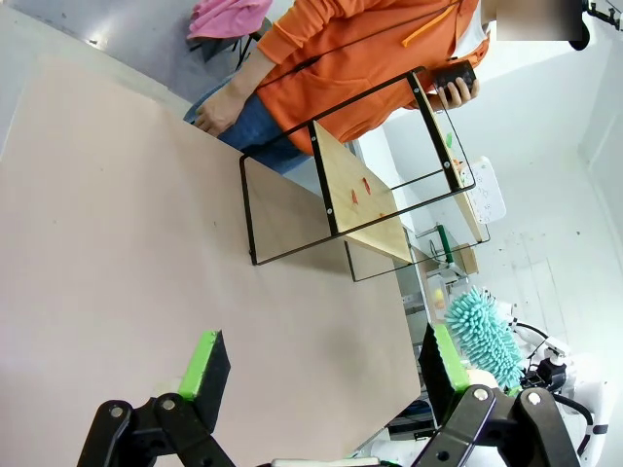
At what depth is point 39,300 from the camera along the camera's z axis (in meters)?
0.247

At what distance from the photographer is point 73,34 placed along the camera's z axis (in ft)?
3.646

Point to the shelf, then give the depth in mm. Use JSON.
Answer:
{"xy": [365, 195], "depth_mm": 657}

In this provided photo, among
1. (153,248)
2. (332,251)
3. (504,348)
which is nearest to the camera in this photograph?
(153,248)

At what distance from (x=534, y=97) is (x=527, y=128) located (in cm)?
40.2

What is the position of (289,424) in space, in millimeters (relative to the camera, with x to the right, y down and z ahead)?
(-44, 265, 493)

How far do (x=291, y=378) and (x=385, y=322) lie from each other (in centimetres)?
55.3

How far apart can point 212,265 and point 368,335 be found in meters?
0.533

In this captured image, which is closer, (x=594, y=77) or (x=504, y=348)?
(x=504, y=348)

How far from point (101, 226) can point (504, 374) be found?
0.731 m

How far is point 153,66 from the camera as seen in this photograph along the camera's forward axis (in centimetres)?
157.3

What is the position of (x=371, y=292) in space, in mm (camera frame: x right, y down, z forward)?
(153, 119, 1007)

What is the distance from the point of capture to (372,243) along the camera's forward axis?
61.5 cm

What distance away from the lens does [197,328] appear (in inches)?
16.30

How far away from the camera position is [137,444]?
0.086 meters

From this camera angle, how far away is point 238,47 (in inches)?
92.41

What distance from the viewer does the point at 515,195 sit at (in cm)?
319.0

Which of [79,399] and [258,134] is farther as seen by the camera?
[258,134]
